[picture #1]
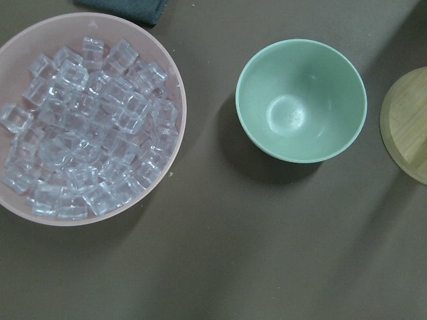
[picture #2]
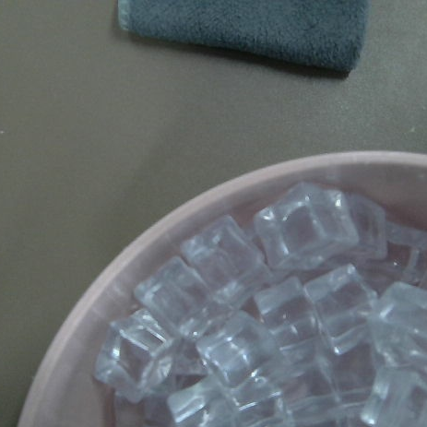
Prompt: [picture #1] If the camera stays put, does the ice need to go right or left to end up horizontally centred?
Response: Right

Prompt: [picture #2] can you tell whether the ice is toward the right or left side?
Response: Right

